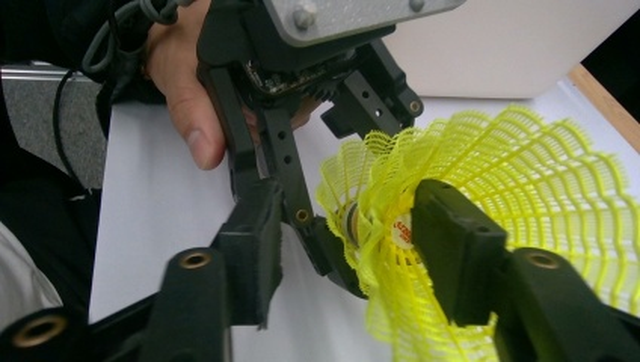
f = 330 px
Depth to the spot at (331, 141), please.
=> 25.8 cm
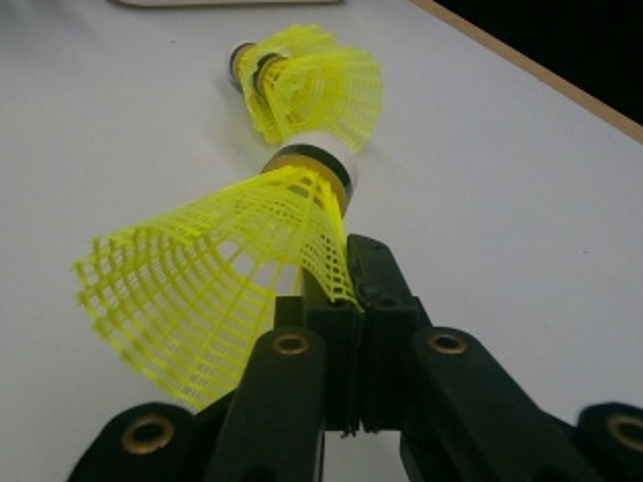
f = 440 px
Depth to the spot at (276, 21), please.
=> 36.9 cm
